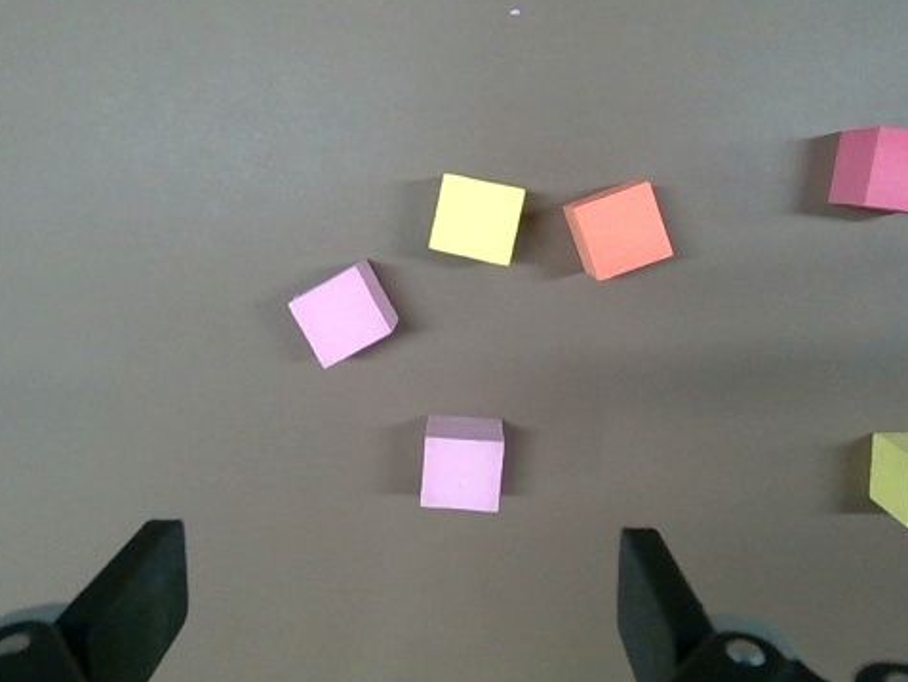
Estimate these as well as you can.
For the yellow block at (474, 225) to reach the pink block at (463, 450), which vertical direction in the image does it need to move? down
Are the parallel jaws to the right of the pink block at (463, 450)? Yes or no? no
Which side should the gripper move toward to increase its distance from the yellow block at (474, 225)? left
